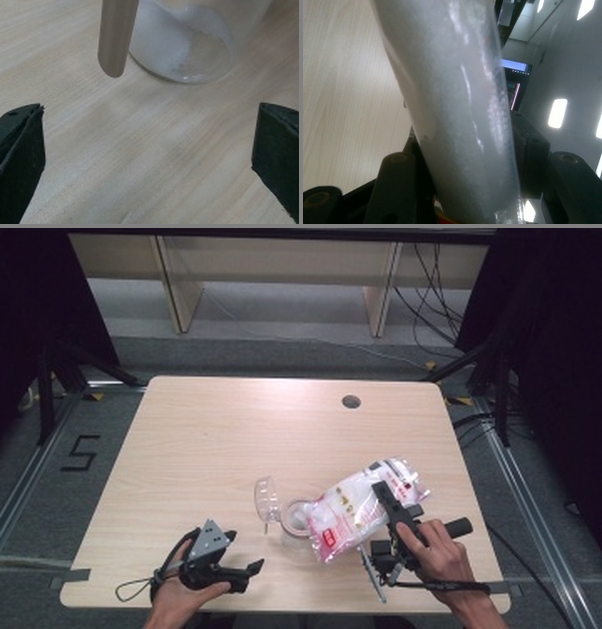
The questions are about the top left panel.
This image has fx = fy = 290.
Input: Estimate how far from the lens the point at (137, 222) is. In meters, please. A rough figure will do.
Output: Approx. 0.13 m
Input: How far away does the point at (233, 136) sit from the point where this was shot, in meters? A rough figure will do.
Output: Approx. 0.16 m
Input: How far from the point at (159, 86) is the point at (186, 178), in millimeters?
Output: Approx. 59 mm
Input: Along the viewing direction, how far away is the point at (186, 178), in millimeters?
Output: Approx. 147 mm
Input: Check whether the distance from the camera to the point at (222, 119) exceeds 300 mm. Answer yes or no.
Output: No
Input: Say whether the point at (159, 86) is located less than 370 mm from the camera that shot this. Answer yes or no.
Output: Yes
